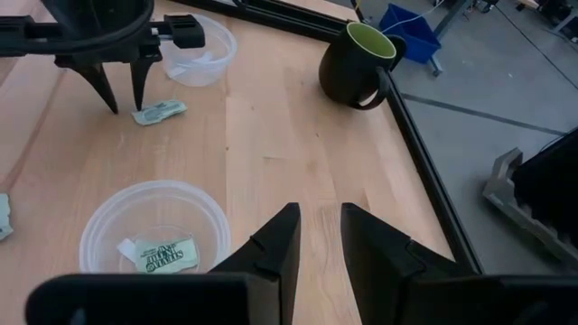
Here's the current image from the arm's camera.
Is the pale green packet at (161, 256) found to the left or right of the cup in this wrist-cam image?
left
Advancing 0.8 m: do the gripper fingertips stop short of the cup? Answer yes or no.
no
On the screen, which way vertically is the cup from the pale green packet? Up or down?
up
When the pale green packet is the comparison point, does the cup sit farther from the camera or closer to it?
farther
